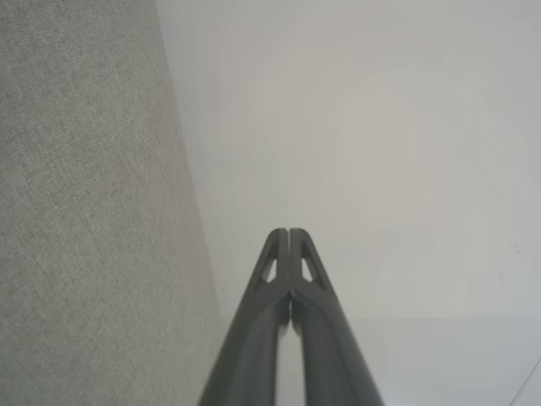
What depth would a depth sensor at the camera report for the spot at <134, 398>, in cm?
roughly 25.6 cm

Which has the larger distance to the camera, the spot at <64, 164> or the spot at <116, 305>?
the spot at <116, 305>

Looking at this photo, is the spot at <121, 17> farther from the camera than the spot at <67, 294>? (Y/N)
Y

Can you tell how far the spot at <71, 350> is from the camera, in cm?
roughly 19.4 cm

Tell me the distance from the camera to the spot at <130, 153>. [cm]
roughly 26.5 cm

